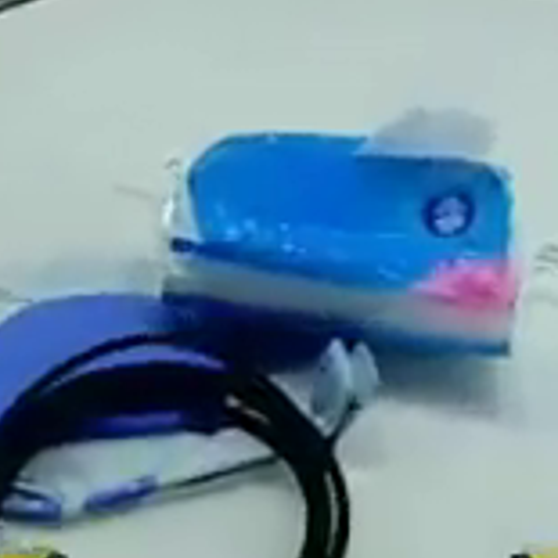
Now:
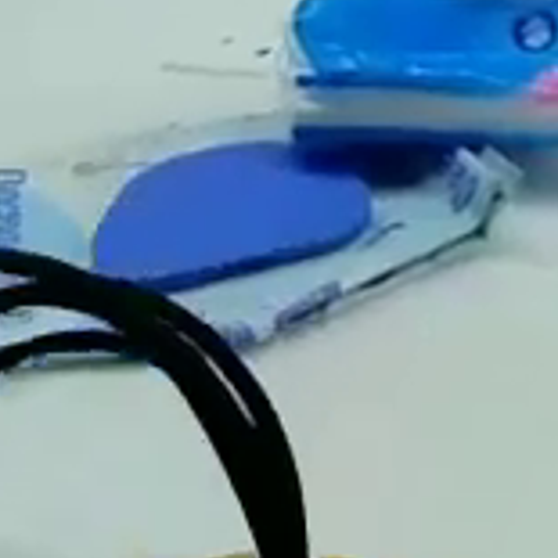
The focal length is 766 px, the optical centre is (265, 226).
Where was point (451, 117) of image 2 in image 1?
[329, 305]
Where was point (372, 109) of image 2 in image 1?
[244, 286]
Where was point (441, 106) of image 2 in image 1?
[317, 292]
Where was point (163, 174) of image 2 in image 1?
[38, 316]
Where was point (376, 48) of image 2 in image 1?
[267, 216]
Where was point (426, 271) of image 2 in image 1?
[266, 471]
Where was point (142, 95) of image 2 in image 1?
[72, 214]
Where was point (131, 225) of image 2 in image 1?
out of view
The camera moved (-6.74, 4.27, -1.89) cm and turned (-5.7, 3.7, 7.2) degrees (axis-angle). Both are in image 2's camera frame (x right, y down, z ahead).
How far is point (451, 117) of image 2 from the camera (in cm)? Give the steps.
In image 1: (329, 305)
Lens distortion: too large to triangulate
Depth ≈ 29.5 cm
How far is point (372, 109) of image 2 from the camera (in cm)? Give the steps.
In image 1: (244, 286)
Lens distortion: small
With the camera's turn undone = (244, 286) rotated by (5.7, -3.7, -7.2) degrees = (197, 215)
Disparity in x = 197 - 372 = -175 px
Pixels from centre = 197 - 265 = -68 px
Depth = (focal length × move right - pixels from centre × move ahead) / disparity = (766 × (-6.74) - (-68) × (-1.89)) / (-175) = (-5162.84 - 128.52) / (-175) = -5291.36 / (-175) = 30.2 cm
